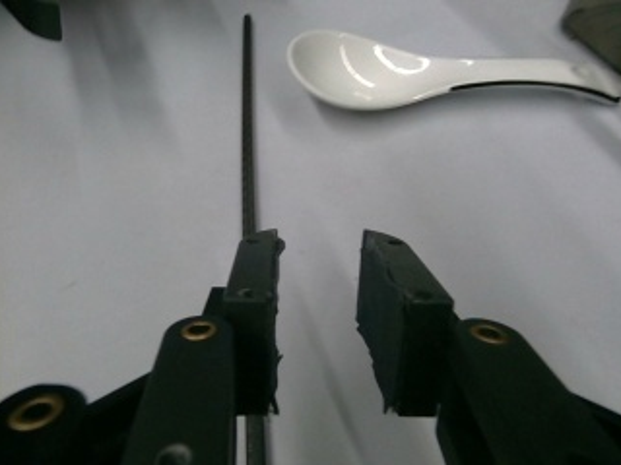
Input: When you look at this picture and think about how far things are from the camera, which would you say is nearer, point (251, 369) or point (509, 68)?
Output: Point (251, 369).
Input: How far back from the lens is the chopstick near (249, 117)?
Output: 18.8 centimetres.
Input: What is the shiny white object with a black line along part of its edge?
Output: It is a spoon with a rounded bowl and a long handle.
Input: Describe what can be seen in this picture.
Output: A black gripper with open jaws is over a pale surface that holds a white spoon and a long, thin dark stick, with parts of other dark objects at the top corners.
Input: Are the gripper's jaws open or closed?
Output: Open, with nothing between them
